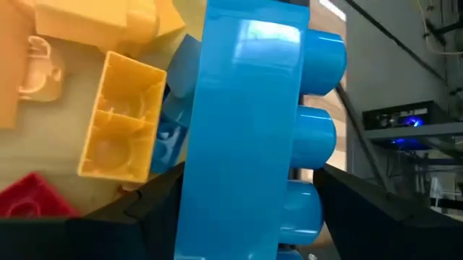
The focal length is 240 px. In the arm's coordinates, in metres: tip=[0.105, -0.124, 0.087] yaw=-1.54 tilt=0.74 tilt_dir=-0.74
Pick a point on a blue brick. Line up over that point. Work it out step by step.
Blue brick: at (246, 123)
Spot straight below the gripper: (254, 172)
Gap right in the image ≈ -0.021 m
Gap up in the image ≈ 0.017 m
Image right, in the arm's axes = (cos(yaw), sin(yaw)) = (cos(-1.54), sin(-1.54)) = (0.031, -1.000)
Image up, in the arm's axes = (-sin(yaw), cos(yaw)) = (1.000, 0.031)
Move = gap right · image right + gap up · image up = -0.021 · (0.031, -1.000) + 0.017 · (1.000, 0.031) = (0.016, 0.022) m
New position = tip + move = (0.105, -0.124) + (0.016, 0.022) = (0.121, -0.102) m
Length of the move = √(0.016² + 0.022²) = 0.027 m
Lined up before moving (within 0.02 m)? 0.027 ≥ 0.02, so no
